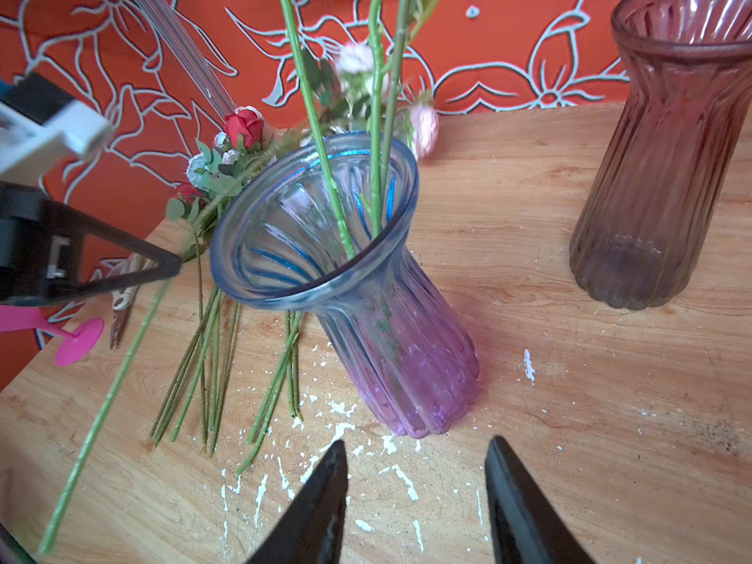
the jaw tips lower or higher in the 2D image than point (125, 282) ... Lower
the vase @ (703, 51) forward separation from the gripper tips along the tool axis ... 4.4 inches
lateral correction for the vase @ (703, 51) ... Right
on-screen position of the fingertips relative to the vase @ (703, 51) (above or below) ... Below
